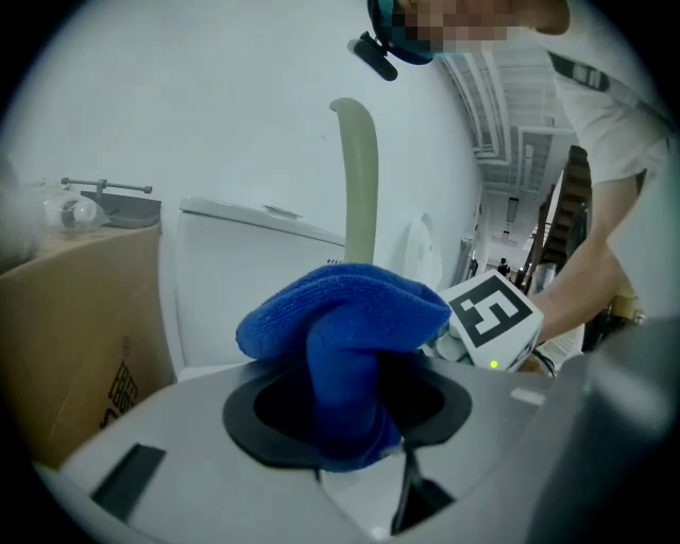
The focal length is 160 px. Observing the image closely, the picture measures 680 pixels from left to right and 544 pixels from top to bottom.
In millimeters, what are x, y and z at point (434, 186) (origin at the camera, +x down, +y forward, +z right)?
(-613, 990, 666)

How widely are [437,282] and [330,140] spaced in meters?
1.016

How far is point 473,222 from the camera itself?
2015 millimetres

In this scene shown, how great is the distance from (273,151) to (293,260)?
362 mm

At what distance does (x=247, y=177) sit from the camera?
1.225 feet

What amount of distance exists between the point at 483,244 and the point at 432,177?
352.7 cm

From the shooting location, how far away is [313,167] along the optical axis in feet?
1.570

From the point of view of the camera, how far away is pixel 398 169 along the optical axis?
0.721m

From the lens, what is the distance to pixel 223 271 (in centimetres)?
23.4

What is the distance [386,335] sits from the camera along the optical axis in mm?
69

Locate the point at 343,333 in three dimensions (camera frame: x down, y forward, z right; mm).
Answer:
(27, 67, 1)

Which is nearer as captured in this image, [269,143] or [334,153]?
[269,143]

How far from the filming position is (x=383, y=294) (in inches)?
2.67

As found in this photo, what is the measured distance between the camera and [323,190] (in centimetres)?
52.4

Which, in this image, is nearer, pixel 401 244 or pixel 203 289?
pixel 203 289

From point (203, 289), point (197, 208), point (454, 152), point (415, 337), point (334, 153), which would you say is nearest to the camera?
point (415, 337)

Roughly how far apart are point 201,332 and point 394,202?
0.881m

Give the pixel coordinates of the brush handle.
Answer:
[356, 180]
